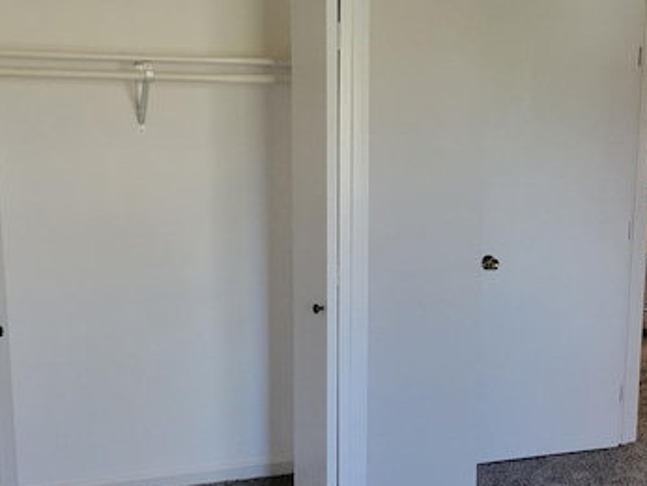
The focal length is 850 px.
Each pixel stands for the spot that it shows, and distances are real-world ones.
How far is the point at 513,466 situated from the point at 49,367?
2.08m

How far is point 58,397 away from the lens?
11.7 feet

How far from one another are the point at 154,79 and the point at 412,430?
169 centimetres

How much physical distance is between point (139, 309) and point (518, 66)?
1937 millimetres

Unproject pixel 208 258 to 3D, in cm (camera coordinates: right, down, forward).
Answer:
(-48, 7, 364)

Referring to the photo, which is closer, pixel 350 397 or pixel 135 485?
pixel 350 397

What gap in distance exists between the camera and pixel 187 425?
3.71 metres

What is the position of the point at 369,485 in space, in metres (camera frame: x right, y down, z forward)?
(0.17, 0.90, 3.11)

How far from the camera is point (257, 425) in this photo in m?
3.79

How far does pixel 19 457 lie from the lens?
3.53m

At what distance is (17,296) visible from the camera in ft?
11.3

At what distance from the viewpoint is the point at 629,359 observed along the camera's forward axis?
13.2 ft

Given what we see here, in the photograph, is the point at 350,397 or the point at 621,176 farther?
the point at 621,176

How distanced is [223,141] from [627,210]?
6.23 ft

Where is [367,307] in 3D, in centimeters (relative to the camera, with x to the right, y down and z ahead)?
(16, 23, 299)

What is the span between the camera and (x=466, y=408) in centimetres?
320

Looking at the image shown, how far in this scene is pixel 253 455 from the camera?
379 centimetres

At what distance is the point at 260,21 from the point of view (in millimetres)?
3546

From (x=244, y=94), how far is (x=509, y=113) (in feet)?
3.79

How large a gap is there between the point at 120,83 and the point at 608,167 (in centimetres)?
218
